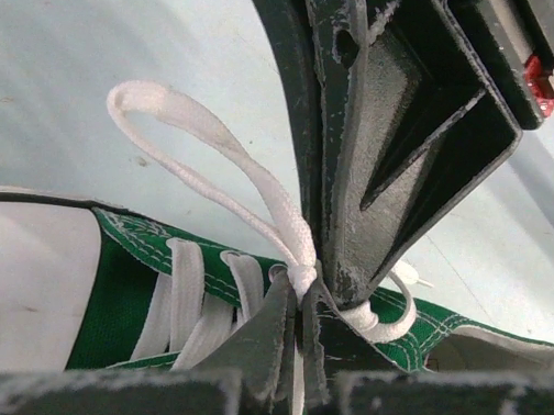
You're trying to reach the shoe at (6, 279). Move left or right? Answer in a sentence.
Relative to my fingers, the shoe at (6, 279) is on my left.

